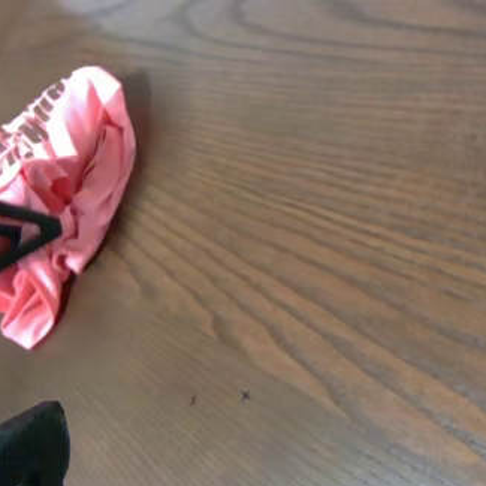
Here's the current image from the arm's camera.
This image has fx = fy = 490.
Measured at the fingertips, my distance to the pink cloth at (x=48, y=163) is thirty-nine centimetres.
